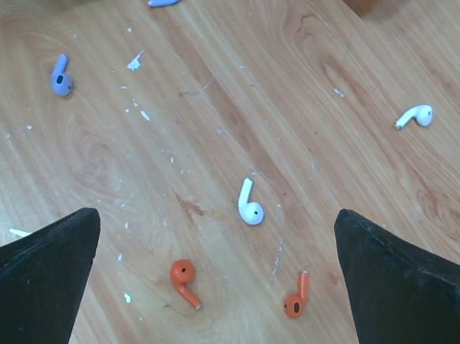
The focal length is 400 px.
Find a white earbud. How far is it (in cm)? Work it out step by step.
Pixel: (251, 211)
Edges: (242, 187), (256, 225)
Span in pixels = √((256 - 242)² + (225 - 187)²) = 40 px
Physical span ≈ 2.8 cm
Distance from the camera = focal length · physical span / span in pixels = 400 · 2.8 / 40 = 28.0 cm
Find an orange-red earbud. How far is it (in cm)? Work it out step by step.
Pixel: (182, 272)
Edges: (180, 259), (187, 302)
Span in pixels = √((187 - 180)² + (302 - 259)²) = 44 px
Physical span ≈ 2.7 cm
Distance from the camera = focal length · physical span / span in pixels = 400 · 2.7 / 44 = 24.5 cm
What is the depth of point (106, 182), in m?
0.273
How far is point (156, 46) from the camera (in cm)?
30.4
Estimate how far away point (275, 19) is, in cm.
32.7
